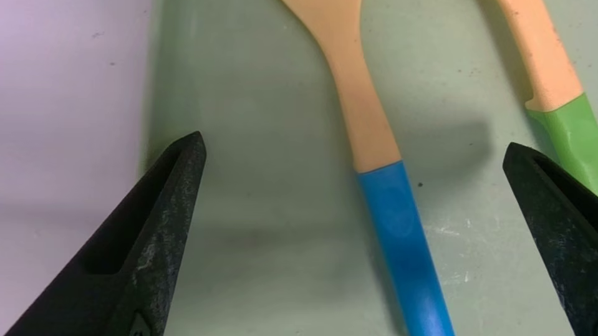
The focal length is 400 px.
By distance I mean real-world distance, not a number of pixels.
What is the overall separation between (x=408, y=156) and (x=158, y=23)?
0.288 ft

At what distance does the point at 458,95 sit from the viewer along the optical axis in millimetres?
128

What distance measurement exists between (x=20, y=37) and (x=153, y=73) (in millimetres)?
38

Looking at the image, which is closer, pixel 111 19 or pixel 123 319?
pixel 123 319

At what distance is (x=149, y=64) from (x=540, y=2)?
4.63 inches

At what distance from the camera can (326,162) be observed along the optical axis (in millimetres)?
130

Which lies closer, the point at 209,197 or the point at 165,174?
the point at 165,174

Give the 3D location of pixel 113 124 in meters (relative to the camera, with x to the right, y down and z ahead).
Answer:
(-0.057, -0.013, 0.127)

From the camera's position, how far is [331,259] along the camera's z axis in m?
0.137

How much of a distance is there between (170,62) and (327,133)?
5.2cm

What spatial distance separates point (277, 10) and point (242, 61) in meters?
0.018

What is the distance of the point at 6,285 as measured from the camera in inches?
5.32

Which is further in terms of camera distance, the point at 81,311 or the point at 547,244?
the point at 547,244

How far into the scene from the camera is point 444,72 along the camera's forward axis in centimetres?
12.7

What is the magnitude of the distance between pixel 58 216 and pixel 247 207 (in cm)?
6.0

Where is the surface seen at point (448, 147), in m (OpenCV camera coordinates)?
(0.050, -0.007, 0.131)

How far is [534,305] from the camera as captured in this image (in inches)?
5.67

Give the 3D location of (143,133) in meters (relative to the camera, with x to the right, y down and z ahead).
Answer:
(-0.048, -0.011, 0.128)

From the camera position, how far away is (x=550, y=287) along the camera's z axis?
0.468ft

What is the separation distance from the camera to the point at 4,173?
0.128 metres

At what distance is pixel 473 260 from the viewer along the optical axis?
139 mm

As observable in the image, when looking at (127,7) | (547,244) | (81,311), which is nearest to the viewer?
(81,311)

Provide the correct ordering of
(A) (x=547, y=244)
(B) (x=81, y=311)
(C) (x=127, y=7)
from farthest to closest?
(C) (x=127, y=7) → (A) (x=547, y=244) → (B) (x=81, y=311)
